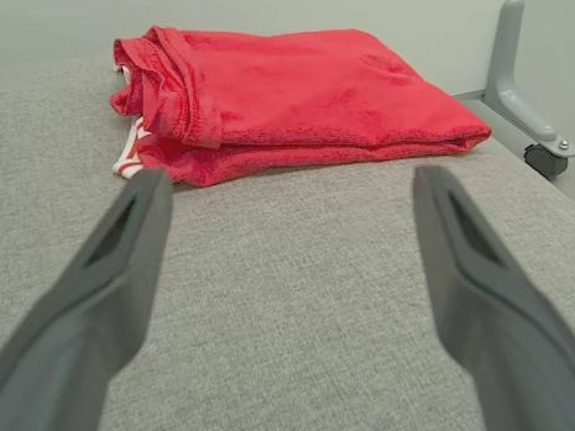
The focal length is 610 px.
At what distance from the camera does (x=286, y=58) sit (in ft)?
1.277

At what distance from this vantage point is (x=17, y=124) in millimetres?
368

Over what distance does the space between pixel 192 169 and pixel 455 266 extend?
0.782ft

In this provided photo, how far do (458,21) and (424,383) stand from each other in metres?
0.806

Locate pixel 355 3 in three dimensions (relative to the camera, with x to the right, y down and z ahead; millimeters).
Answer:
(98, -302, 842)

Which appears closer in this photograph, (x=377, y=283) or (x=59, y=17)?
(x=377, y=283)

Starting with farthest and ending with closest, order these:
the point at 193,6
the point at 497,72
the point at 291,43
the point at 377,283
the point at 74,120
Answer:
the point at 497,72 → the point at 193,6 → the point at 291,43 → the point at 74,120 → the point at 377,283

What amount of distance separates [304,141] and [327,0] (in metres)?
0.553

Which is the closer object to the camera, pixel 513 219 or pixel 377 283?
pixel 377 283

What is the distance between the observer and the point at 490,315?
0.085 m

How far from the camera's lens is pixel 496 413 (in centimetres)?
8.0

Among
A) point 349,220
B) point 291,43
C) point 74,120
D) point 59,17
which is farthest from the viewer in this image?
point 59,17

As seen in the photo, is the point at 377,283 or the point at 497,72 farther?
the point at 497,72

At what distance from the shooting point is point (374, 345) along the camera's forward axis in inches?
9.95

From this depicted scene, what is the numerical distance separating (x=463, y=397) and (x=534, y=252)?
100 millimetres

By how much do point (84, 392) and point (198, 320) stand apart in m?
0.182

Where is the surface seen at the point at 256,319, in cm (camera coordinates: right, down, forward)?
(-1.2, 4.2, 25.8)

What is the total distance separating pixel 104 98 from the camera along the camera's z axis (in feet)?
1.312

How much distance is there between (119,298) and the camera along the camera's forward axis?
83 millimetres

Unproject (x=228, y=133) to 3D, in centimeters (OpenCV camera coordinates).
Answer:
(-3.1, -4.3, 31.6)

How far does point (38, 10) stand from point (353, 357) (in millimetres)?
621

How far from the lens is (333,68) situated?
0.378 m

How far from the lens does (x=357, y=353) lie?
9.78 inches
